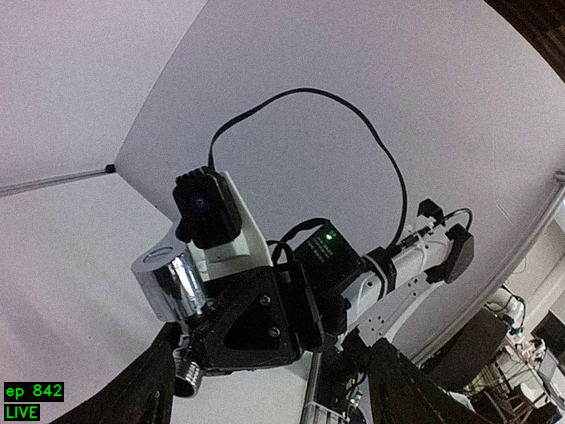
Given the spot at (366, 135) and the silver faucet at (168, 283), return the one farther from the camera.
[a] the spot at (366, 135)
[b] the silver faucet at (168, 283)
a
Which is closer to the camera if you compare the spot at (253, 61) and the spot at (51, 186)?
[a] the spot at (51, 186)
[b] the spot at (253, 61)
a
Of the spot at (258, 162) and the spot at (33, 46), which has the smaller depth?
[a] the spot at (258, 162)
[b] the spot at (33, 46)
b
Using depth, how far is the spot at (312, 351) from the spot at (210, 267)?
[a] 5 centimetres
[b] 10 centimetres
b
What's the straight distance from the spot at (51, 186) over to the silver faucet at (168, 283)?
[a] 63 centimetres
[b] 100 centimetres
a
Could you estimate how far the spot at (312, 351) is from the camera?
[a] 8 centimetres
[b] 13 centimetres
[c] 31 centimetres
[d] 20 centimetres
d
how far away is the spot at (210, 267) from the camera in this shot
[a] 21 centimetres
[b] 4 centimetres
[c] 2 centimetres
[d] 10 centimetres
a
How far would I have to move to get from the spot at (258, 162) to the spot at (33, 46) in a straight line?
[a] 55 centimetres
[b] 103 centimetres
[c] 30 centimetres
a
